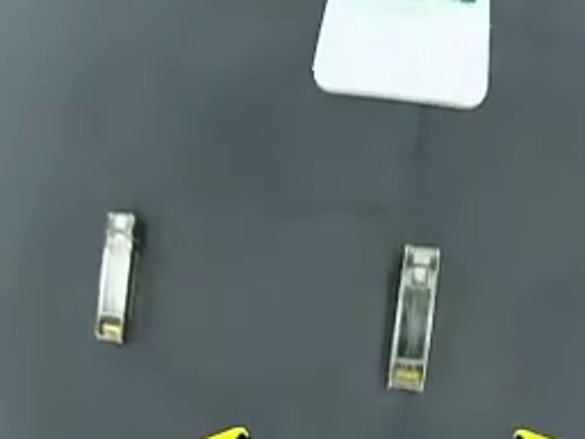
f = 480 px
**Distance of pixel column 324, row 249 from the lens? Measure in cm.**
20.1

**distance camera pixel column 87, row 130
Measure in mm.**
236

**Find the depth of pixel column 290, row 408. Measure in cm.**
18.8

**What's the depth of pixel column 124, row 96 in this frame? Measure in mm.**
237

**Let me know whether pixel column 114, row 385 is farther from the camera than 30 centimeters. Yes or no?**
No.

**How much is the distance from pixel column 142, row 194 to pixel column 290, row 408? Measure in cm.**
11.8

